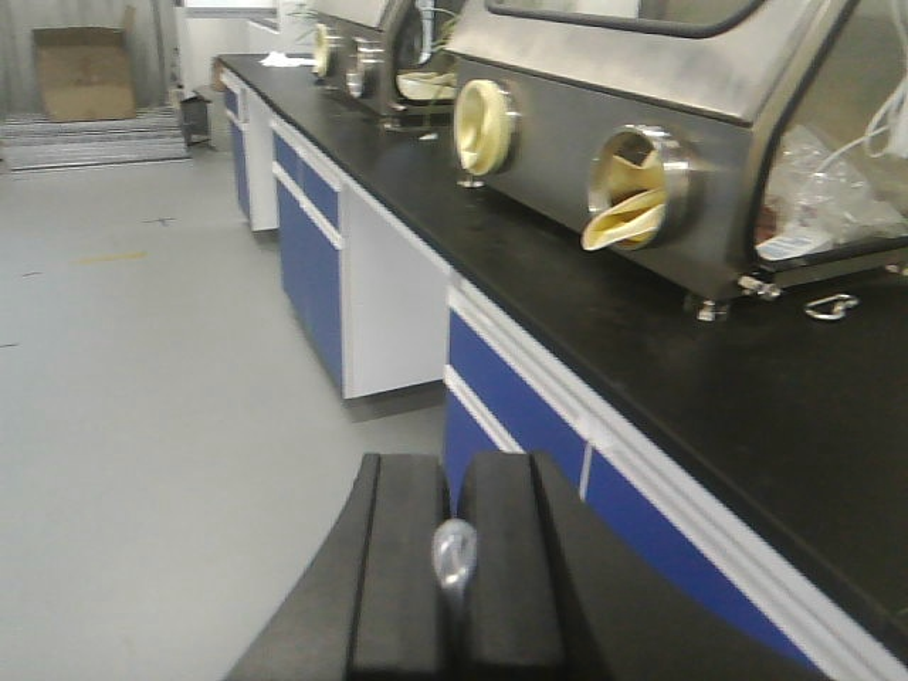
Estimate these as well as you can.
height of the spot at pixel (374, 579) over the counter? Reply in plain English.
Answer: It's 28.8 cm up.
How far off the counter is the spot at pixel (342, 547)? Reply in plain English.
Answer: Its height is 28.7 cm.
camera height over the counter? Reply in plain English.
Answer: It's 35.7 cm up.
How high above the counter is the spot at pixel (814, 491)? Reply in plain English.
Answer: Its height is 0.0 cm.
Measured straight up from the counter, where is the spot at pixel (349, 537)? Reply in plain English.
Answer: It's 28.6 cm up.
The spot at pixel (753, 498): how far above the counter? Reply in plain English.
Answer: Its height is 0.0 cm.
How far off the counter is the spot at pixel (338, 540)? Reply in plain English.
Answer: It's 28.6 cm up.
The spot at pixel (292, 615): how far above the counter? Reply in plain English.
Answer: It's 29.0 cm up.
